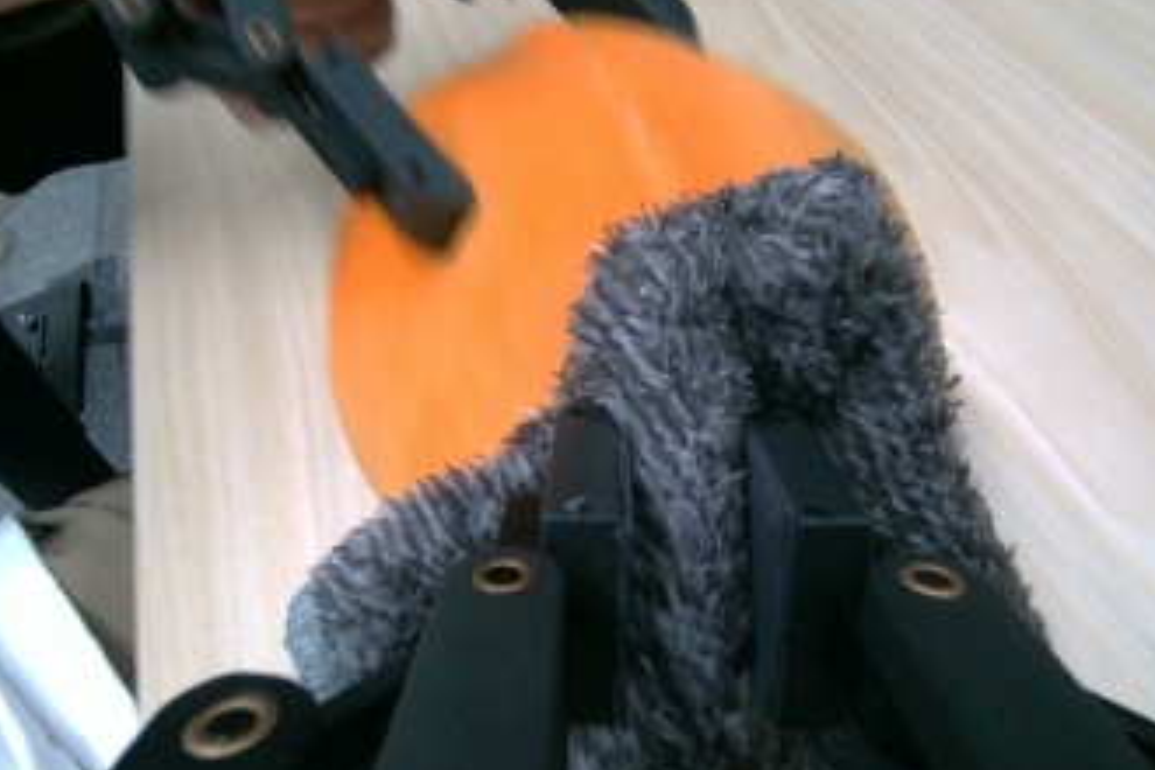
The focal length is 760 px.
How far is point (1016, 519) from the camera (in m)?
0.173
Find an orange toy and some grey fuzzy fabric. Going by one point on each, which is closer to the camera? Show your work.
Orange toy: pixel (600, 124), depth ≈ 12.1 cm
Grey fuzzy fabric: pixel (754, 306), depth ≈ 8.2 cm
Depths: 8.2 < 12.1
Answer: grey fuzzy fabric
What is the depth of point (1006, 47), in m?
0.263
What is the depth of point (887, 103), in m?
0.258
